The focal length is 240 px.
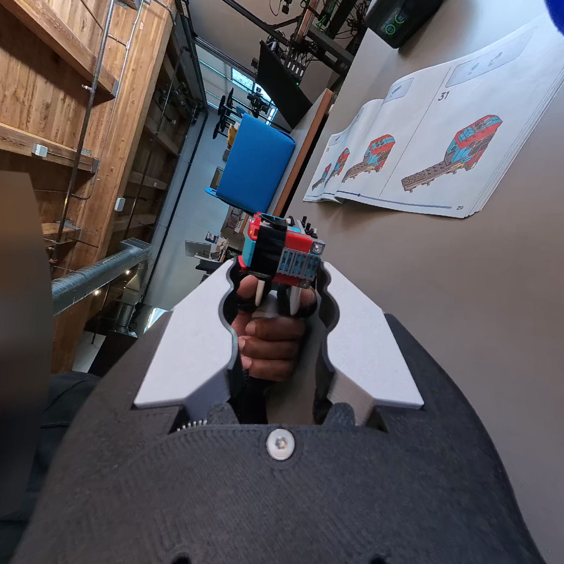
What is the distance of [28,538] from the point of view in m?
0.04

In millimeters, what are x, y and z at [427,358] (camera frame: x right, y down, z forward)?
(47, 24, 75)

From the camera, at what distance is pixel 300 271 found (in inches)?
5.72

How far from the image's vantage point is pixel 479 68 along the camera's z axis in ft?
0.57

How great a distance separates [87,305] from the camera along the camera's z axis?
4394 mm

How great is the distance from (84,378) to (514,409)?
18.20 inches

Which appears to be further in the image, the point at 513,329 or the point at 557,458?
the point at 513,329

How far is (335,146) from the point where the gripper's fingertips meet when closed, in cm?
36.1

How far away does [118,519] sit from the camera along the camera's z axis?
0.133 ft

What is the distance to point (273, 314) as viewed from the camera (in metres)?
0.24

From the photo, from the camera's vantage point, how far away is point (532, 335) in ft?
0.32

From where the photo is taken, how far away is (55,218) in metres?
3.80

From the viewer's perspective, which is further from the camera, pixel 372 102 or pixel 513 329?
pixel 372 102

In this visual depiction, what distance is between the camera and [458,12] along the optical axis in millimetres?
227

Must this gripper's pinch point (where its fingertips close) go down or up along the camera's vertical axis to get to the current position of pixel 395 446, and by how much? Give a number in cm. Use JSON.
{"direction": "down", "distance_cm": 5.0}

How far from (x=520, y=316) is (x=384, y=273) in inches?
3.66

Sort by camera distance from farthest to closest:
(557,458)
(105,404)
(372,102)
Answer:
1. (372,102)
2. (557,458)
3. (105,404)

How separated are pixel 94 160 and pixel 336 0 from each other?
3.92m

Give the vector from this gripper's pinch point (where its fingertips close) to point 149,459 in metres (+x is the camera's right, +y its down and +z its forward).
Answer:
(-0.025, 0.050, -0.105)

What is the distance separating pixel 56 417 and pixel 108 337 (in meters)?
2.28

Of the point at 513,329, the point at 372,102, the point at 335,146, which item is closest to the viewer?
the point at 513,329

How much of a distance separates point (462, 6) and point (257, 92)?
3.25m

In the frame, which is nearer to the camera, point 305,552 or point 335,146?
point 305,552

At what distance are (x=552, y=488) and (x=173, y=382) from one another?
130mm

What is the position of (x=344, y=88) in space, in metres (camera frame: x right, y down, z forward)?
(0.134, -0.413, 0.505)

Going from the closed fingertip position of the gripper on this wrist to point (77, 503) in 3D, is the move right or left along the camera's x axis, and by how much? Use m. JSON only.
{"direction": "left", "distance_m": 0.037}

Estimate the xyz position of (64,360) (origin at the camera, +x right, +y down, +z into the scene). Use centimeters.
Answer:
(-395.0, 142.9, 430.3)
